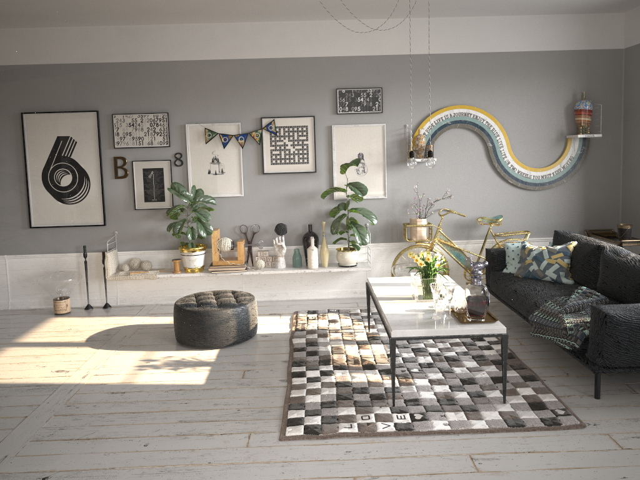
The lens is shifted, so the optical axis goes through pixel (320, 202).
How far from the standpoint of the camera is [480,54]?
5.92m

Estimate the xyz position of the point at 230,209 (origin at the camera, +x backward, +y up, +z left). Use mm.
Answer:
(-6024, -81, 970)

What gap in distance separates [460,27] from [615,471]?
4.49 m

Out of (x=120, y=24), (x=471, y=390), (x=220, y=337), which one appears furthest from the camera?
(x=120, y=24)

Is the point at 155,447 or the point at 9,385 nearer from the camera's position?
the point at 155,447

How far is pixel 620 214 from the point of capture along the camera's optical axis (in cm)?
611

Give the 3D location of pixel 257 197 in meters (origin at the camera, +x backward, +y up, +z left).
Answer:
(-6.02, 0.05, 0.68)

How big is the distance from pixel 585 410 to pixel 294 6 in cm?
411

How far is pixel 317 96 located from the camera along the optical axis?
5.93 m

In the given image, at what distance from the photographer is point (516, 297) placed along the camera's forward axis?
472 centimetres

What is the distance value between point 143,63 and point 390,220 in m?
3.14

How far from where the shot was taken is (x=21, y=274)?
6.04m

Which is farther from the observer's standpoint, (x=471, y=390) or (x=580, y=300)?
(x=580, y=300)

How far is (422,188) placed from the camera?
6.04m

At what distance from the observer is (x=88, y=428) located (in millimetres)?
3324

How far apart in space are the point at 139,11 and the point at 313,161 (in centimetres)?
226

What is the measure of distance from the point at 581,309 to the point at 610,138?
2874mm

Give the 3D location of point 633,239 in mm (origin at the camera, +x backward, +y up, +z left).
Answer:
(-5540, -375, -3140)

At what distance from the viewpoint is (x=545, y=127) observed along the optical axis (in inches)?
237

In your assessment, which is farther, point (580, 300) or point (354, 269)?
point (354, 269)

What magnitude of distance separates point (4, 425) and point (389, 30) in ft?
15.9

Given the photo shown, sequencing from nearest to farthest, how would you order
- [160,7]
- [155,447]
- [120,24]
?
[155,447], [160,7], [120,24]

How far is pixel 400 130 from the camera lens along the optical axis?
19.6 feet
